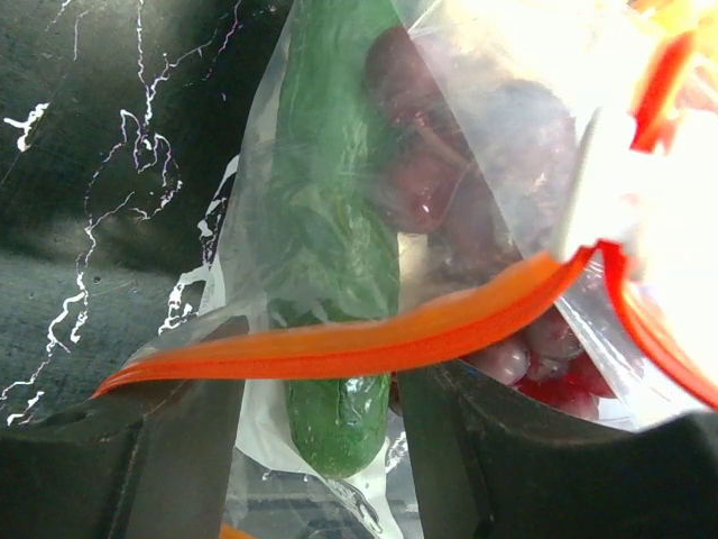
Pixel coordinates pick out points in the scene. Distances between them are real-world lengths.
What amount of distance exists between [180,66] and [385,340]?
11.7 cm

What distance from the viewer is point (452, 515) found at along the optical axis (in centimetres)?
8.2

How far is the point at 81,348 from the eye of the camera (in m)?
0.179

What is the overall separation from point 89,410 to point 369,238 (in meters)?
0.076

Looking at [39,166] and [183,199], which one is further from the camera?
[183,199]

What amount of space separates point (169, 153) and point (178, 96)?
20 mm

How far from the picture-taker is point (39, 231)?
0.151 m

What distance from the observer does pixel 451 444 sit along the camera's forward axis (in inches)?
3.26

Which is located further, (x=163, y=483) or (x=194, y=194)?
(x=194, y=194)

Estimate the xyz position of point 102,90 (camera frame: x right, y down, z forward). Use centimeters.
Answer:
(-7.9, -5.5, 14.3)

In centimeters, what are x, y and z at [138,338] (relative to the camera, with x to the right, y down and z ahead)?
(-9.1, 2.8, 19.3)

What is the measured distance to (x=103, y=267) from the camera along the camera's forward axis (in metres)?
0.170

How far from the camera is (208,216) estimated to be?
0.186 meters

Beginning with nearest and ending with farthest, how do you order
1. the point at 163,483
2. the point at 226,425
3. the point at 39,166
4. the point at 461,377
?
the point at 163,483 < the point at 461,377 < the point at 226,425 < the point at 39,166

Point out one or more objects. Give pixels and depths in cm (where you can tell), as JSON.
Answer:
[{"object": "orange-red zip strip", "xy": [364, 337]}, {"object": "cucumber", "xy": [330, 225], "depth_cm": 12.5}]

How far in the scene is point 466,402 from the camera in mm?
85

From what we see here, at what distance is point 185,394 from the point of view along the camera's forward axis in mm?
88

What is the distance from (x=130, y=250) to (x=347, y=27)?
0.110m
